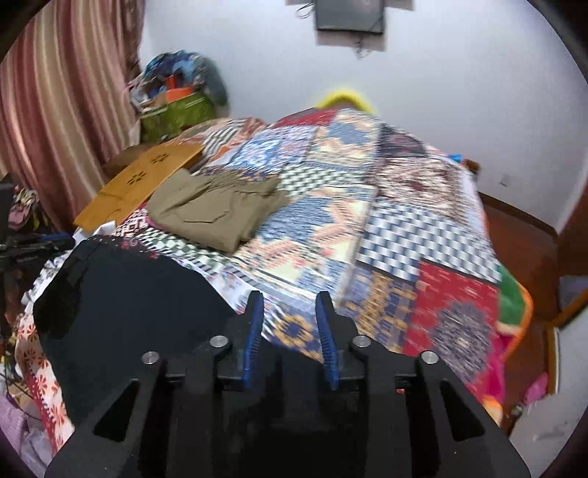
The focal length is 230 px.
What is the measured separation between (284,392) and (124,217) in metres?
0.618

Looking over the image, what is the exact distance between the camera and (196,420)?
0.042 m

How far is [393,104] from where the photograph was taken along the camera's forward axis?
1.075 m

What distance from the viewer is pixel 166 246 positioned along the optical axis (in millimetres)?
354

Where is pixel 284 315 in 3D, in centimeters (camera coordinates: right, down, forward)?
(-0.3, 8.1, 25.1)

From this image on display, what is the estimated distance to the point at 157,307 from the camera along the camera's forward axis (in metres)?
0.211

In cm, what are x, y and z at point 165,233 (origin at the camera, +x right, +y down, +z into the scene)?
(-23.4, -2.1, 39.3)

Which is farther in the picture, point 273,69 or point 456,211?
point 273,69

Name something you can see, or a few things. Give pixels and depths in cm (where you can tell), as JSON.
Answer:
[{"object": "olive-khaki pants", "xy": [213, 209], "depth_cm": 37.4}, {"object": "striped curtain", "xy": [62, 110]}, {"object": "wooden lap tray", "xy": [146, 180], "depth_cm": 63.7}, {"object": "dark pants", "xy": [128, 313], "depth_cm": 20.4}, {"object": "bedspread", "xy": [404, 220], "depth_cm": 31.9}]

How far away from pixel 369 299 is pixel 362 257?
0.058 metres

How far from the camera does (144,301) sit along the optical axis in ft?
0.708

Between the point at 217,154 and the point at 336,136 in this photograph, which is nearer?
the point at 336,136

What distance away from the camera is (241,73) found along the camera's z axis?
4.050ft

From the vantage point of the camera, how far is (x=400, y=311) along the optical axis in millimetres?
238

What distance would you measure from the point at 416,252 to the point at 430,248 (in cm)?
2.7

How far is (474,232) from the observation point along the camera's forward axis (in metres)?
0.309

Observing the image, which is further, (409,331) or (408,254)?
(408,254)
